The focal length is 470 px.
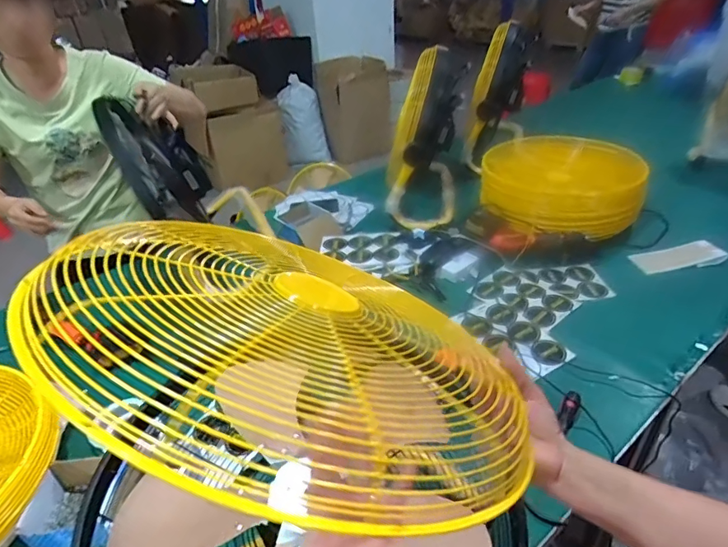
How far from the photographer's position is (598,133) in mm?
2152

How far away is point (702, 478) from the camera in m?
1.387

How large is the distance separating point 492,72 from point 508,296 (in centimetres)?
80.6

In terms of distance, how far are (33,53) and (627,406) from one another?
1458 millimetres

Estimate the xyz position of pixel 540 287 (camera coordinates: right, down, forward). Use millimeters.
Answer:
(422, 34, 1117)

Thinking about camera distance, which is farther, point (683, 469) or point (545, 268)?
point (683, 469)

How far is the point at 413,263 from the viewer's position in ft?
3.878

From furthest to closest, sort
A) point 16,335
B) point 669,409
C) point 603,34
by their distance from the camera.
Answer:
1. point 603,34
2. point 669,409
3. point 16,335

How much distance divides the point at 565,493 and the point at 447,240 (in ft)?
2.774

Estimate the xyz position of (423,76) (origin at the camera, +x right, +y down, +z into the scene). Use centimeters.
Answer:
(16.2, -53.4, 126.5)

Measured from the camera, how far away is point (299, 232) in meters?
1.352

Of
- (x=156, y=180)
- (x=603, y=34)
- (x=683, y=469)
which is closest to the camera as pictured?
(x=156, y=180)

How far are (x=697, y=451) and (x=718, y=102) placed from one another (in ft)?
3.432

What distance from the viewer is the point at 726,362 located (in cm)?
166.3

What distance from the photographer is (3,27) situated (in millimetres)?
1039

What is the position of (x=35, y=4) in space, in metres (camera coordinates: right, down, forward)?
(-0.739, -0.604, 1.051)

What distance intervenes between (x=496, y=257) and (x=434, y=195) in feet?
1.374

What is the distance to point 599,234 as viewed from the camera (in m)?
1.174

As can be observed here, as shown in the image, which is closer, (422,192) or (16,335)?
(16,335)

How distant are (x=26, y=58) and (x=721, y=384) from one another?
2.204 meters

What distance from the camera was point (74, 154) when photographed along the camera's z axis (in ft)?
3.855

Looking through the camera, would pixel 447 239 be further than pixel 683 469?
No

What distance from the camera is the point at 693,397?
1555mm
